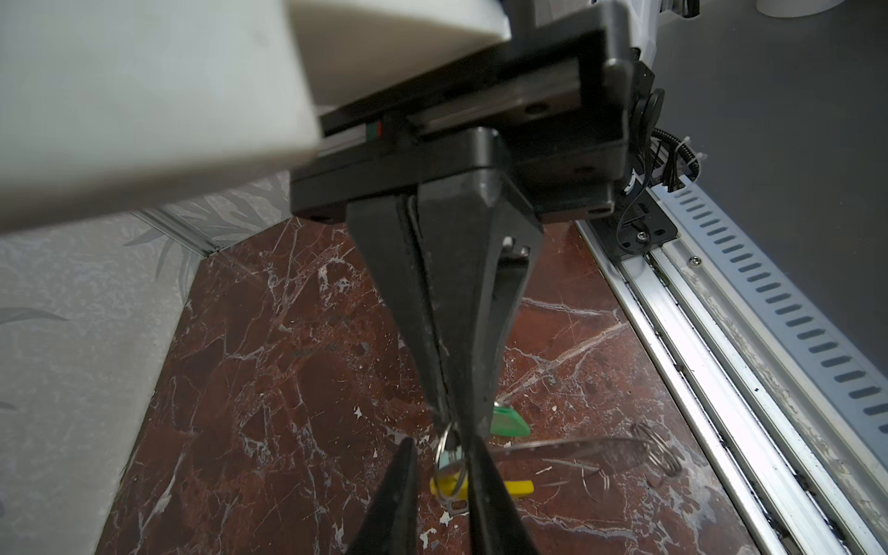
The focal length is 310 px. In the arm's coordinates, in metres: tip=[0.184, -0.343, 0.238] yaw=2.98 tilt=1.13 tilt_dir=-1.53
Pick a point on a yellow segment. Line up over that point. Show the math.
Yellow segment: pixel (519, 488)
Spot straight below the gripper: (445, 458)
Error right in the image ≈ -0.020 m, ignoring height (the point only appears right of the landing spot because of the viewpoint)
Error up in the image ≈ 0.004 m
Image right, in the arm's axes = (cos(yaw), sin(yaw)) = (cos(2.98), sin(2.98)) = (-0.987, 0.161)
Image up, in the arm's axes = (-sin(yaw), cos(yaw)) = (-0.161, -0.987)
Move = error right × image right + error up × image up = -0.020 × (-0.987, 0.161) + 0.004 × (-0.161, -0.987) = (0.019, -0.007) m
New position = tip + move = (0.184, -0.343) + (0.019, -0.007) = (0.203, -0.350) m
Distance to move = √(0.019² + (-0.007)²) = 0.02025 m
Lined up already (within 0.02 m)? 0.02025 ≥ 0.02, so no
